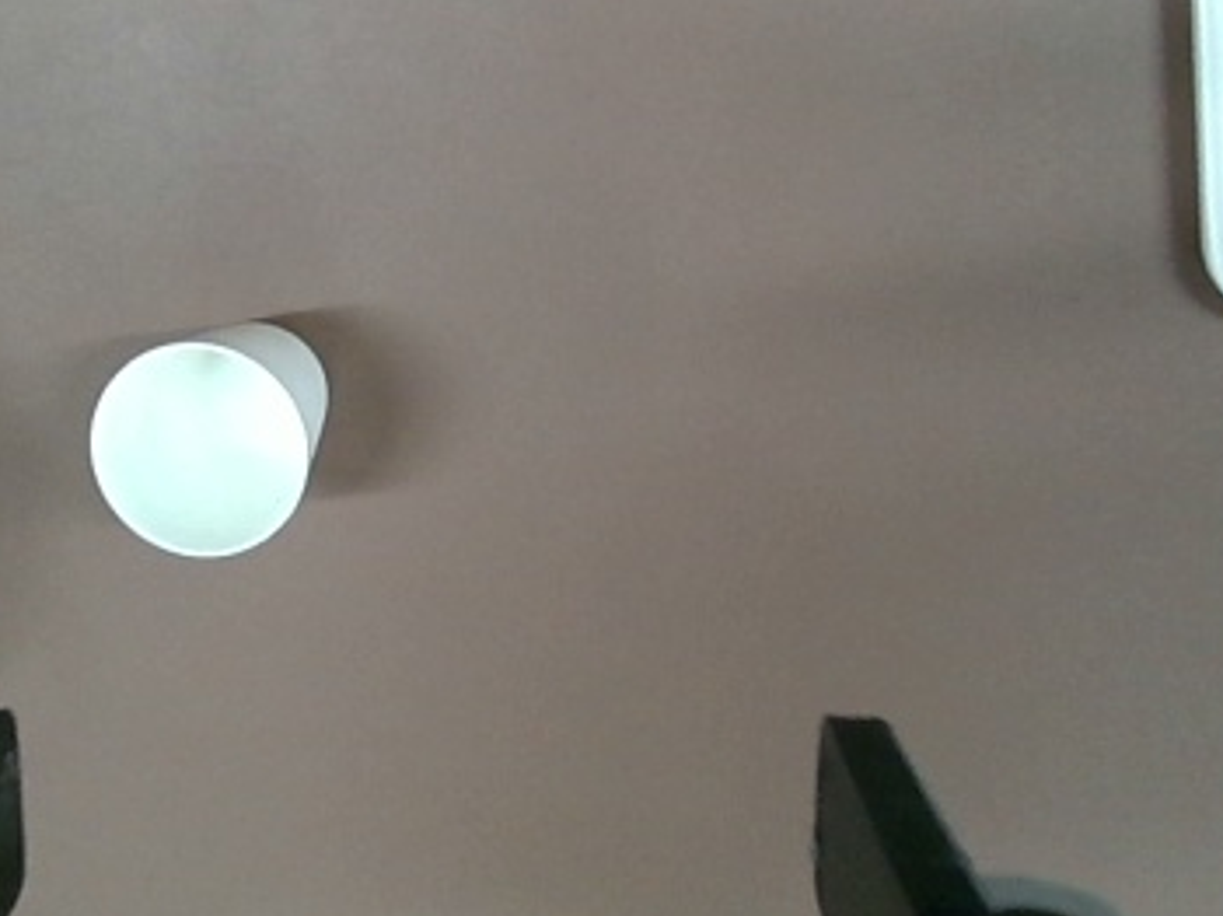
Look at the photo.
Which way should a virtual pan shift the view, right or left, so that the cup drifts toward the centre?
left

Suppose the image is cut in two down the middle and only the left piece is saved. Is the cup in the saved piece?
yes

